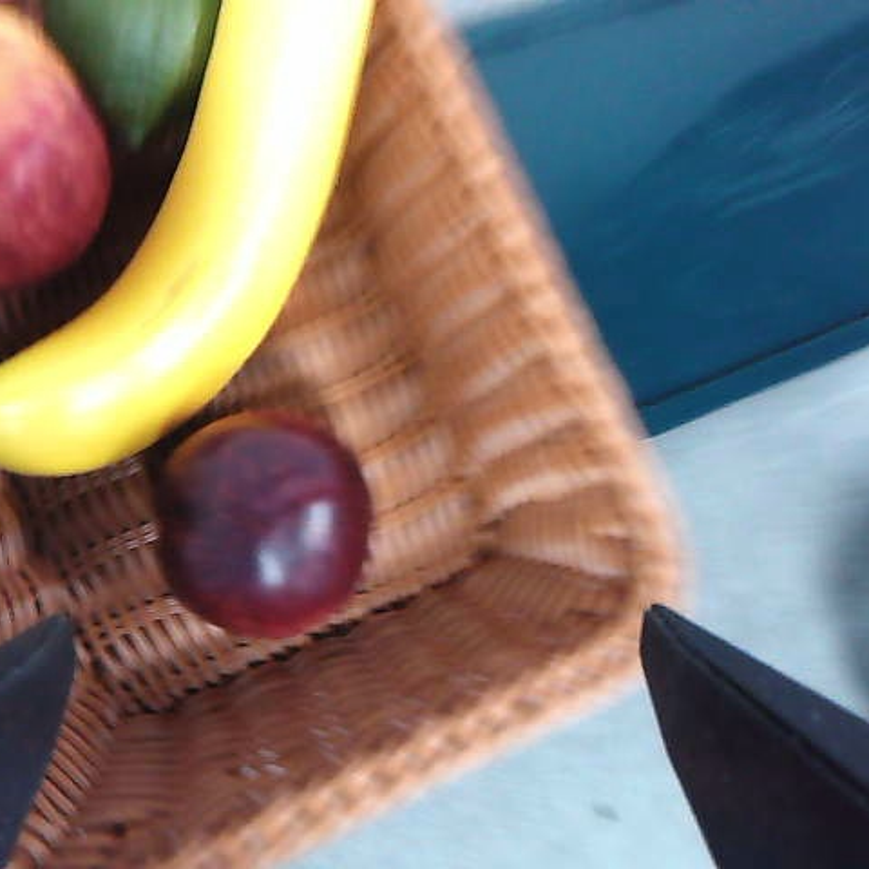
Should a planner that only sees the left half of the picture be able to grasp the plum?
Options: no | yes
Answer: yes
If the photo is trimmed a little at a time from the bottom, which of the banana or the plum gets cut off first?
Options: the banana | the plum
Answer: the plum
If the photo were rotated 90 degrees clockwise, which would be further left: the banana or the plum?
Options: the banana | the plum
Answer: the plum
